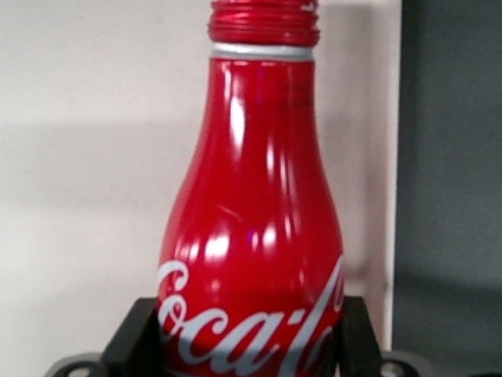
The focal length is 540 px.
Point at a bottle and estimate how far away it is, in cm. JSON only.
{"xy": [252, 265], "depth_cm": 12.0}
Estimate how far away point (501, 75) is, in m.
0.173
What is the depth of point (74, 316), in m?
0.209
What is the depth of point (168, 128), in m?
0.193
